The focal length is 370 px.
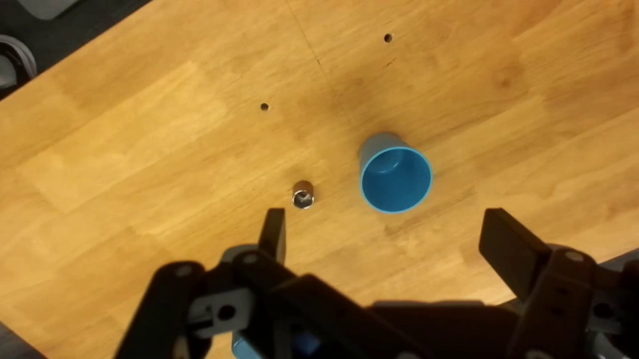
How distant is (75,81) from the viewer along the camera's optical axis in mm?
415

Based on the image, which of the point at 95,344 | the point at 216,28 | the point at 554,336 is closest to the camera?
the point at 554,336

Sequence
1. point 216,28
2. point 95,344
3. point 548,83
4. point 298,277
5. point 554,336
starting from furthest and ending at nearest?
point 95,344
point 548,83
point 216,28
point 298,277
point 554,336

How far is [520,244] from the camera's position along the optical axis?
0.435 ft

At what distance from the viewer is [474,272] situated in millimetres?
554

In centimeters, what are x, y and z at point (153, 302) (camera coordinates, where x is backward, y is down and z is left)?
(-9.2, 3.1, 4.2)

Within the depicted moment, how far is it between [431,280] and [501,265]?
44.0 centimetres

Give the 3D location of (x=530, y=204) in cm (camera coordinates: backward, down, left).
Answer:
(-50.6, 3.2, -29.0)

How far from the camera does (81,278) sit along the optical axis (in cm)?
53.5

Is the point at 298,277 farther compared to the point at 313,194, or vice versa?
the point at 313,194

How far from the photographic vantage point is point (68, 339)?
1.923 feet

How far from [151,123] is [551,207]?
0.539 m

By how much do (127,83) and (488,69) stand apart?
41.5 centimetres

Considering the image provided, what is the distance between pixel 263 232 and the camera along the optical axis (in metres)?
0.135

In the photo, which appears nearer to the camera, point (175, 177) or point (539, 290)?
point (539, 290)

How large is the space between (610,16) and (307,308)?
19.72 inches

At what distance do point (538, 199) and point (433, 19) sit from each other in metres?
0.288

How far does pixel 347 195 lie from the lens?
19.29 inches

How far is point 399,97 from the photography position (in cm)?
43.6

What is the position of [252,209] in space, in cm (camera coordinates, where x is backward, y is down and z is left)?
(-49.4, 3.8, 9.2)

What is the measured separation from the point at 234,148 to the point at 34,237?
311 millimetres

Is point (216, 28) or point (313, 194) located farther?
point (313, 194)

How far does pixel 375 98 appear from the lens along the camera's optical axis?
0.435 m
